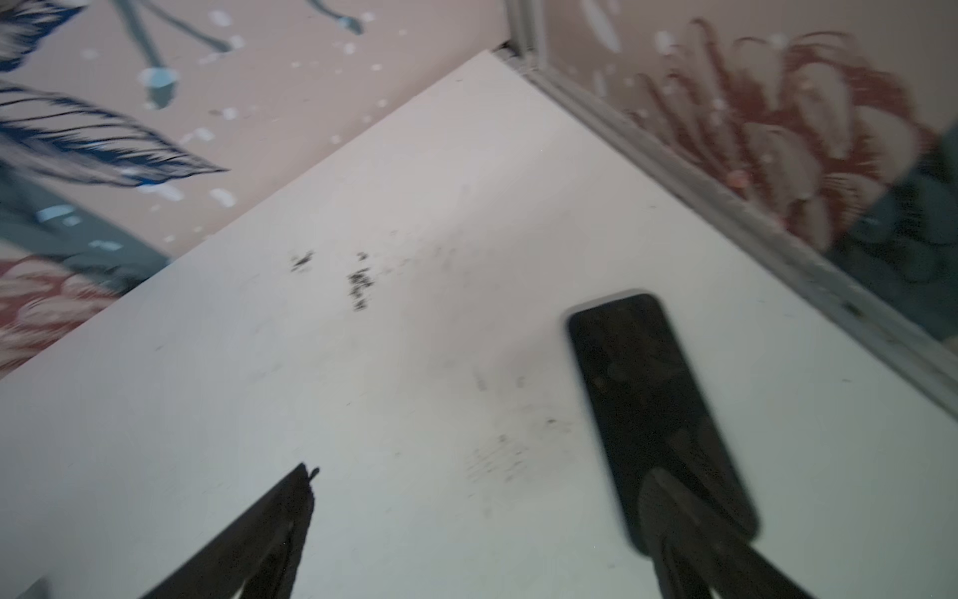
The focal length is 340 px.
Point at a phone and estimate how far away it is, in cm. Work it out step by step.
Pixel: (650, 410)
Edge pixels: (603, 443), (708, 411)
Apparent span = sqrt((708 - 603)**2 + (443 - 411)**2) = 110 px
Real span ~ 6.7 cm
Depth = focal length * real span / apparent span = 340 * 6.7 / 110 = 20.7 cm
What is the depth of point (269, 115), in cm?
41.5
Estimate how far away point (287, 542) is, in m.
0.083
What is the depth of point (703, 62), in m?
0.273
